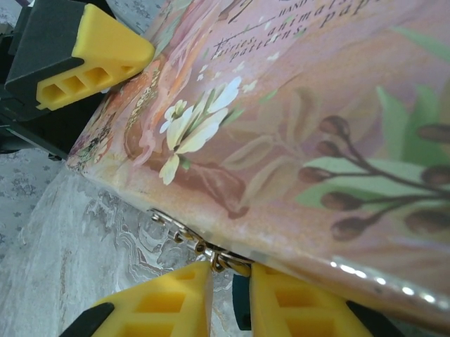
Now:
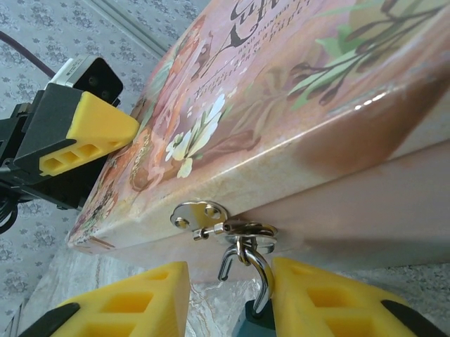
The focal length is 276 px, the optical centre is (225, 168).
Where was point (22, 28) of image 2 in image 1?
out of view
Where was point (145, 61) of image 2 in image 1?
hidden
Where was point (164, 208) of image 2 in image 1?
moved
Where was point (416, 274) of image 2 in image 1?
out of view
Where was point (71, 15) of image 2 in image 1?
out of view
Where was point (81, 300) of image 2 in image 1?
on the gripper
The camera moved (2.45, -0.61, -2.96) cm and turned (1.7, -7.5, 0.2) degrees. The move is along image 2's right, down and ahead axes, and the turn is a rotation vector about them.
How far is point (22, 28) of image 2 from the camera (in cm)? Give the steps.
In image 1: out of view, so can't triangulate
Depth ≈ 63.0 cm
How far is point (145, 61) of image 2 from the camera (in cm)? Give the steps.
In image 1: hidden, so can't triangulate
Depth ≈ 78.9 cm
